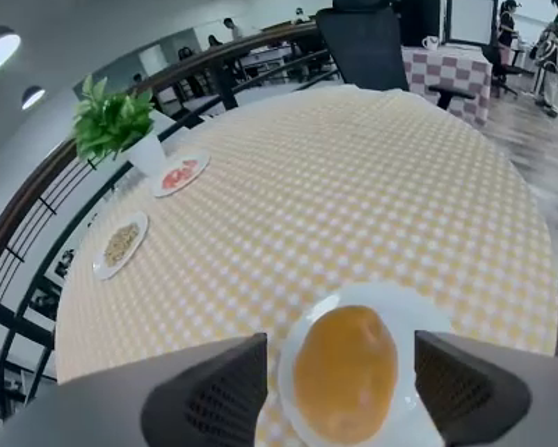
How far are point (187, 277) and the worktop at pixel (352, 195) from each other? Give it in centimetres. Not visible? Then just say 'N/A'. 25.9
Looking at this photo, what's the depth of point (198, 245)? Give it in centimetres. 32.5
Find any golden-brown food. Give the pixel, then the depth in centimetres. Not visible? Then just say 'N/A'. (344, 371), 11.1cm
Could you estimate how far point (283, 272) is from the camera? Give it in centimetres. 24.3
